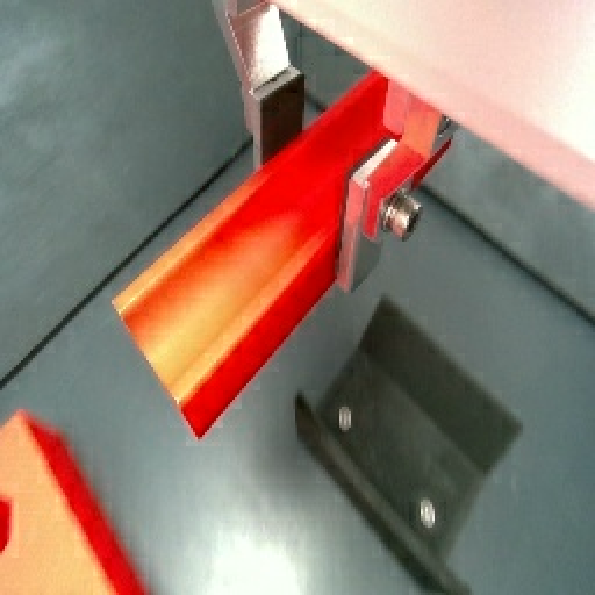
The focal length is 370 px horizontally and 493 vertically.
Nearer to camera: pixel <184, 477>, or the dark grey tabletop at <94, 163>? Answer in a sentence. Answer: Of pixel <184, 477> and the dark grey tabletop at <94, 163>, nearest the camera position is pixel <184, 477>.
How far is pixel <433, 331> from me, looking through this camera? Answer in a sentence. Answer: Measured from the camera, pixel <433, 331> is 31.7 cm away.
Does pixel <149, 479> lie beyond 40 cm of the camera? Answer: No.
